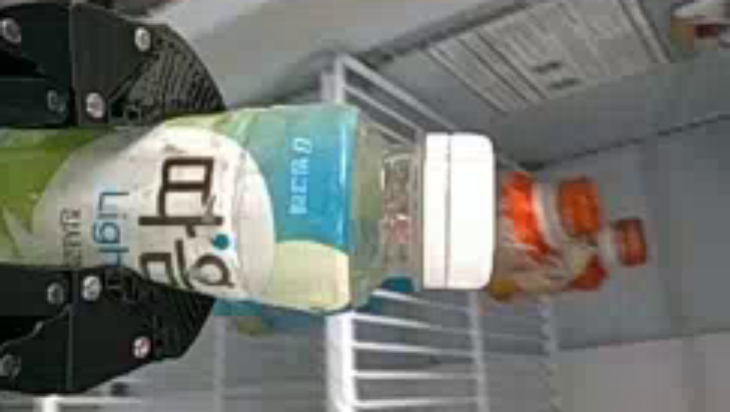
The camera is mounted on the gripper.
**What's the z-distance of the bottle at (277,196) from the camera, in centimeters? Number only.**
14.6

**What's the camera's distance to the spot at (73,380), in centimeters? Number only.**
13.4

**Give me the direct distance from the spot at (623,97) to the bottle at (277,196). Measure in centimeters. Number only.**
46.1

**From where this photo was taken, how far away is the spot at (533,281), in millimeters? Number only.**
502

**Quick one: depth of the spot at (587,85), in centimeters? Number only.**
50.6

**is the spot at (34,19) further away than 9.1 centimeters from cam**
Yes.

